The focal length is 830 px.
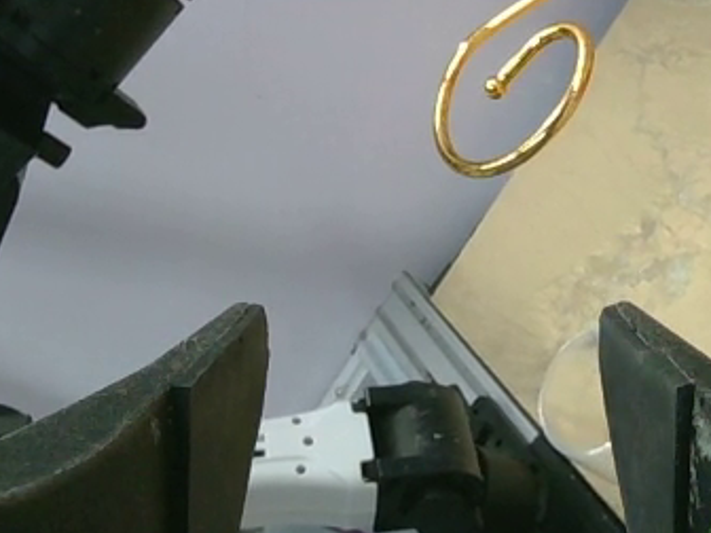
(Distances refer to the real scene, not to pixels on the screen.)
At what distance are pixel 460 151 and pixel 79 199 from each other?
0.34 m

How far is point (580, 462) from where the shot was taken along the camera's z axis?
1.154 feet

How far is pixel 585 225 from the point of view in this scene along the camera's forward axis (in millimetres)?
652

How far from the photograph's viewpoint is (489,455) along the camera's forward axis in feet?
1.81

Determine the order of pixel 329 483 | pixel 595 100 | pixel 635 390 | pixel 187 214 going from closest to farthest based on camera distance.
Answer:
1. pixel 635 390
2. pixel 329 483
3. pixel 595 100
4. pixel 187 214

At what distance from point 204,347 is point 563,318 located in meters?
0.54

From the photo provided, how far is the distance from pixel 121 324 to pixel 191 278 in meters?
0.08

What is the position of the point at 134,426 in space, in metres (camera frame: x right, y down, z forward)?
(-0.024, 0.017, 0.094)

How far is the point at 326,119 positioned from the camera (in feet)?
2.45

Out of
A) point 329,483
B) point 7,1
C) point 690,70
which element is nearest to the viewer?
point 7,1

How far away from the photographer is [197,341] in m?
0.13

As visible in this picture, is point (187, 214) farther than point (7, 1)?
Yes

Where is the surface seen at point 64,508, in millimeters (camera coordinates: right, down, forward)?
(-24, 20, 73)

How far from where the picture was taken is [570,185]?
68.5 cm

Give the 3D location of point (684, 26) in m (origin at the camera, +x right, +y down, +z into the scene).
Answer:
(0.267, -0.195, 0.645)

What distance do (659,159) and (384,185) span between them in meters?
0.27

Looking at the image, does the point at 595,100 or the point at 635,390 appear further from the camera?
the point at 595,100

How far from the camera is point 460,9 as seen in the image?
2.395 feet

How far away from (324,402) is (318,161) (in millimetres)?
257

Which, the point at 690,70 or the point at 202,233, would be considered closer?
the point at 690,70

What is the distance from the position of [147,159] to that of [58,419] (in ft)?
2.14

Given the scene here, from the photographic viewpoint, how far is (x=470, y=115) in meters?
0.77

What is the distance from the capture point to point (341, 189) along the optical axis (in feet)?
2.56
